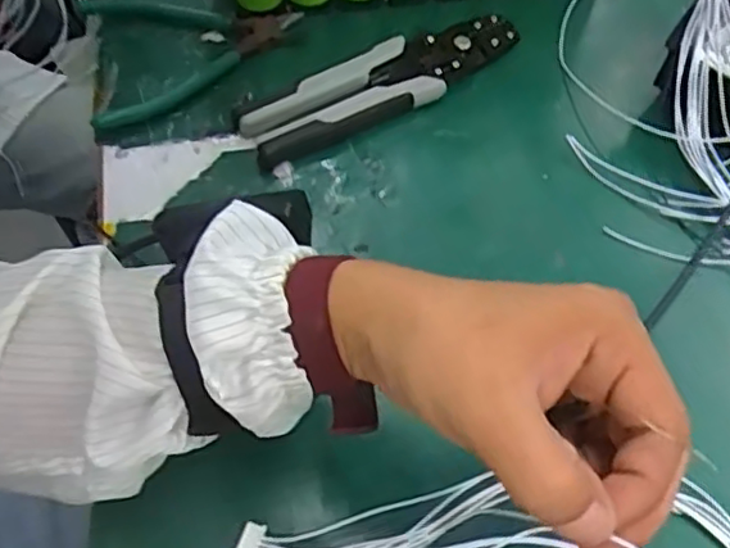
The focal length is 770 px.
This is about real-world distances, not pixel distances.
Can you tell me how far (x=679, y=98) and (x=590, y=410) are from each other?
264 millimetres

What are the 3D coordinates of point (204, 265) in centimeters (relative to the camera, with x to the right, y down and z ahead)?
(-6.2, -0.3, 29.6)

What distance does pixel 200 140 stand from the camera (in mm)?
461

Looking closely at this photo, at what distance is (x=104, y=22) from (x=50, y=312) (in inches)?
9.21

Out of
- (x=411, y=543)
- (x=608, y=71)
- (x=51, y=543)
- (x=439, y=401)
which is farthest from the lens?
(x=608, y=71)

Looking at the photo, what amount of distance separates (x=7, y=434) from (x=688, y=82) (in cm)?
41.4

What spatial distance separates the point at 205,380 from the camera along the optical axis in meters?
0.29

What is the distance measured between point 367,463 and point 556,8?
1.195ft

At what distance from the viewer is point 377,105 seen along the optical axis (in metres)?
0.47

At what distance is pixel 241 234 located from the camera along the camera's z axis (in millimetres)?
313

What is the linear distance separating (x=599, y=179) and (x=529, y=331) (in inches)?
9.23

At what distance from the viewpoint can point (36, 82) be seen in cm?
64.6

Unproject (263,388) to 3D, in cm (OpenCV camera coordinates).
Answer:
(-4.0, 4.5, 30.3)

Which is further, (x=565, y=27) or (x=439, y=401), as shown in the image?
(x=565, y=27)

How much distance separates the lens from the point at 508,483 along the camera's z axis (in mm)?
234

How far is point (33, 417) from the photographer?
0.33 meters

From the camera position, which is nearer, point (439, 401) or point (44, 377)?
point (439, 401)

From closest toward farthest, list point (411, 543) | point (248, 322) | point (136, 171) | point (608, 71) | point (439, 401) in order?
point (439, 401)
point (248, 322)
point (411, 543)
point (136, 171)
point (608, 71)

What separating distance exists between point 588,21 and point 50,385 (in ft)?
1.48

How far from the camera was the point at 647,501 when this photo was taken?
24.6 centimetres

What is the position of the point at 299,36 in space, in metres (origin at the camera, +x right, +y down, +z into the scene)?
(-0.043, -0.156, 0.504)

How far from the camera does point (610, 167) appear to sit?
1.519 feet

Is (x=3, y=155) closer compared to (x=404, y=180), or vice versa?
(x=404, y=180)
